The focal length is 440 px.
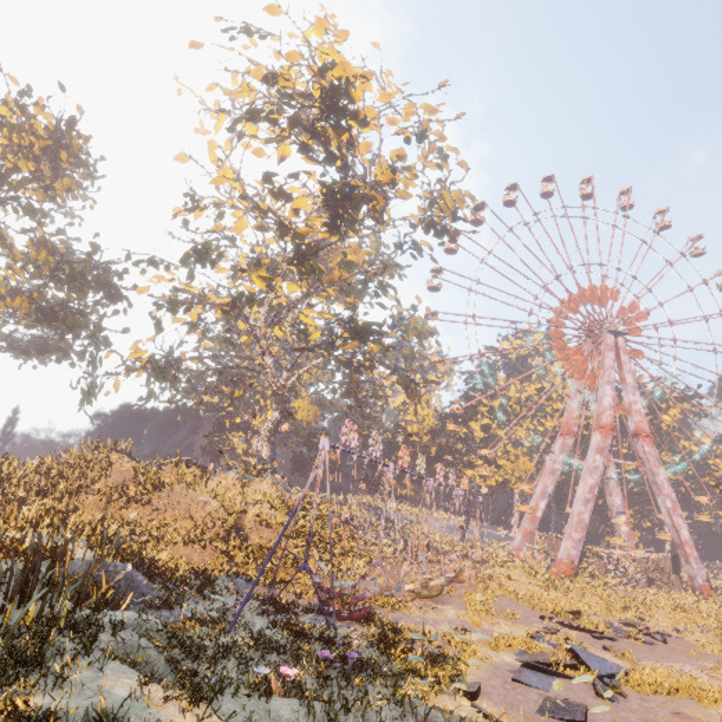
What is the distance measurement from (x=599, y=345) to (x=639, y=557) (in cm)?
2297

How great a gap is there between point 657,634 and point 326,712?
81.9 ft

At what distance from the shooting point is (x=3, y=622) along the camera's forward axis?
676cm

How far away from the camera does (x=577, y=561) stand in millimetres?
41468

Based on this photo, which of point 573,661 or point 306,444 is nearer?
point 573,661

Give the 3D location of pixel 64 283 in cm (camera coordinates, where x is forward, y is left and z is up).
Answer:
(3514, 2444, 633)

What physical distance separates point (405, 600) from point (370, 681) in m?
11.3

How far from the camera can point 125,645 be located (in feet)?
24.6

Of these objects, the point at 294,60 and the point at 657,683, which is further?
the point at 294,60

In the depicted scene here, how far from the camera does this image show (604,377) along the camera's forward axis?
164 feet

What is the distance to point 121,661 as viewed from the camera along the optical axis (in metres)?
6.77

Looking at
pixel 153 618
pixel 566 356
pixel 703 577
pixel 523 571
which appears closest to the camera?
pixel 153 618

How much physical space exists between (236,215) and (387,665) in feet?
87.8

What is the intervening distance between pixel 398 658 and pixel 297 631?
9.84 ft

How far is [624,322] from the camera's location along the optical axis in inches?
2102

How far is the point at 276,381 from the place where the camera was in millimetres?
31121

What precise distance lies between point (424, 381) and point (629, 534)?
32447 millimetres

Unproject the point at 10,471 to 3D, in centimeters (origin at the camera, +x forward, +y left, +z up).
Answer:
(2224, 1878, -594)

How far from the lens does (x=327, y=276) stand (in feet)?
109

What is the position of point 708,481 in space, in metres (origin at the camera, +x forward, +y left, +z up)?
(66.27, -49.45, -17.43)

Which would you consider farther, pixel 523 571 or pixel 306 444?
pixel 306 444

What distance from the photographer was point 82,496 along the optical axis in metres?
22.7

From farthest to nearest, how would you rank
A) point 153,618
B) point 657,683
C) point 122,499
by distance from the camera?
1. point 122,499
2. point 657,683
3. point 153,618
